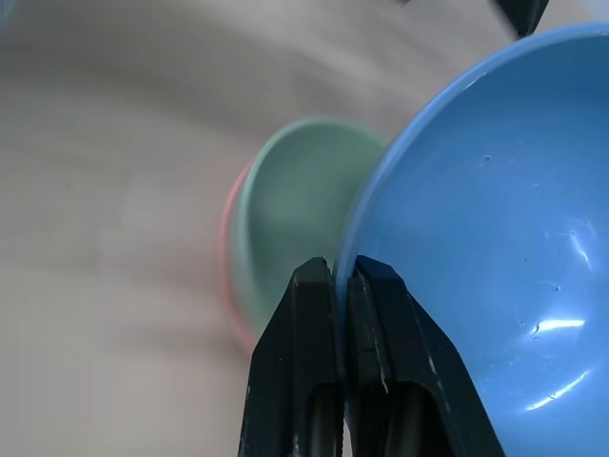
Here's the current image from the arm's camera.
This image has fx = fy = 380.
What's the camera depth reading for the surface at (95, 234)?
~7.0 in
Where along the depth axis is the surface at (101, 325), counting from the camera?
~6.7 in
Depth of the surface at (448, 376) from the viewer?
~2.4 in
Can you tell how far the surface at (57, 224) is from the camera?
~6.7 in
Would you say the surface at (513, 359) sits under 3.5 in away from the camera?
nope
